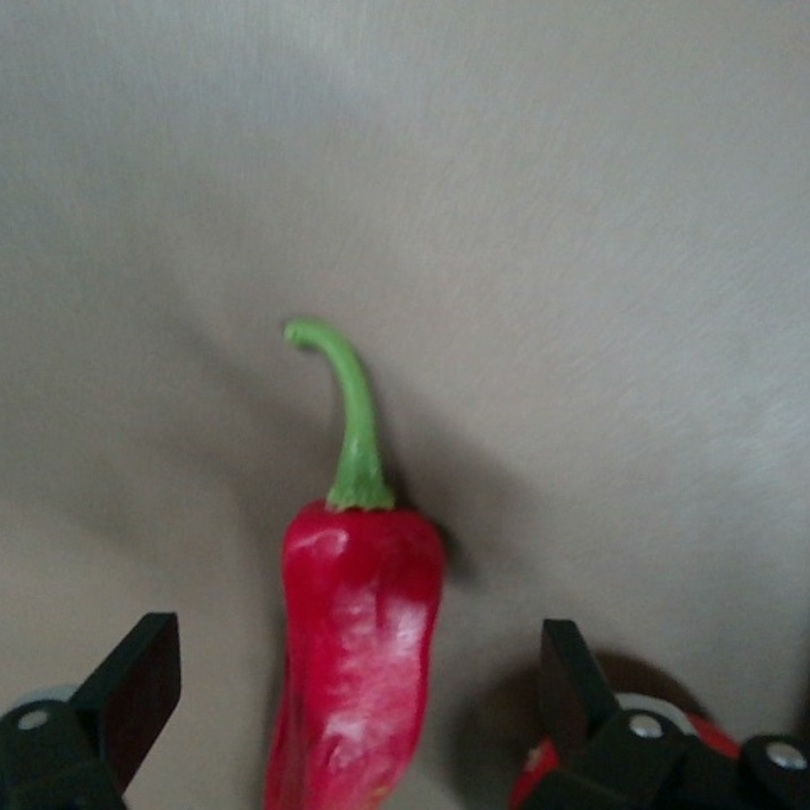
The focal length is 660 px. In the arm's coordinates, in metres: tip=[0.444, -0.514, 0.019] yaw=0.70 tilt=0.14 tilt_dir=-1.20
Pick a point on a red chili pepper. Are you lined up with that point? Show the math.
Red chili pepper: at (358, 648)
Going straight down, the gripper lands at: (360, 659)
Error right in the picture ~ 0.001 m
Error up in the picture ~ 0.012 m
Picture right, in the arm's axes = (cos(yaw), sin(yaw)) = (cos(0.70), sin(0.70)) = (0.765, 0.644)
Picture up, in the arm's axes = (-sin(yaw), cos(yaw)) = (-0.644, 0.765)
Move = error right * picture right + error up * picture up = 0.001 * (0.765, 0.644) + 0.012 * (-0.644, 0.765) = (-0.007, 0.010) m
Goal = tip + move = (0.444, -0.514) + (-0.007, 0.010) = (0.437, -0.504) m
Distance to move = sqrt((-0.007)**2 + 0.010**2) = 0.012 m
Lined up (within 0.02 m)? 0.012 < 0.02, so yes
